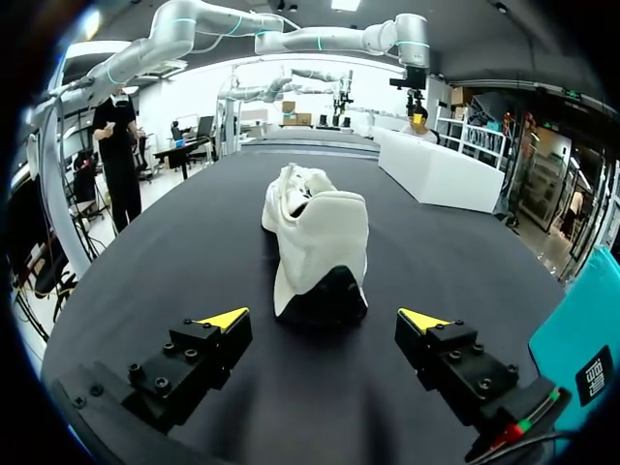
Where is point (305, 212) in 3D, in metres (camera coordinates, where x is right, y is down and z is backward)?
(-0.013, -0.017, -0.136)

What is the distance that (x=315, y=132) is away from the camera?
77.62 inches

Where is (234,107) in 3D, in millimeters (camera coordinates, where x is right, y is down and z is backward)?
(-922, -1353, -1631)

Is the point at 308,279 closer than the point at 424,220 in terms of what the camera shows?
Yes

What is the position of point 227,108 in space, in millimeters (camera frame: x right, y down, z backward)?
(-976, -1309, -1565)

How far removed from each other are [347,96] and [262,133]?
309.1 centimetres

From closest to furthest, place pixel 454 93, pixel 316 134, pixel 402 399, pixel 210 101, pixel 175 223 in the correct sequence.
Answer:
pixel 402 399
pixel 175 223
pixel 316 134
pixel 454 93
pixel 210 101

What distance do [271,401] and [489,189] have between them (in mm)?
674

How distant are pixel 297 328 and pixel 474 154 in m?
4.54

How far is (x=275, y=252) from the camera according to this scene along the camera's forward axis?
0.876ft

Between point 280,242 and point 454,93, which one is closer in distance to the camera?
point 280,242

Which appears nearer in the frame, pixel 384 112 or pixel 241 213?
pixel 241 213

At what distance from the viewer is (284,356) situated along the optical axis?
15.0 centimetres

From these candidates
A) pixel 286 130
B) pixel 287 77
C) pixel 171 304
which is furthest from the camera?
pixel 286 130

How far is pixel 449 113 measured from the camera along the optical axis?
3575mm

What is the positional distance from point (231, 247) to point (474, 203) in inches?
23.98

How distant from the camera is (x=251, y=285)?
0.704 ft

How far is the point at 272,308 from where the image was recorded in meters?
0.19

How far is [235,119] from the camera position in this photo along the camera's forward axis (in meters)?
1.78

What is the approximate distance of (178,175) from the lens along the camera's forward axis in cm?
316.8

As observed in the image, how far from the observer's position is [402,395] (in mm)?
121

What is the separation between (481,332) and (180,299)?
348 millimetres

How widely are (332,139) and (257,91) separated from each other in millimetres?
838
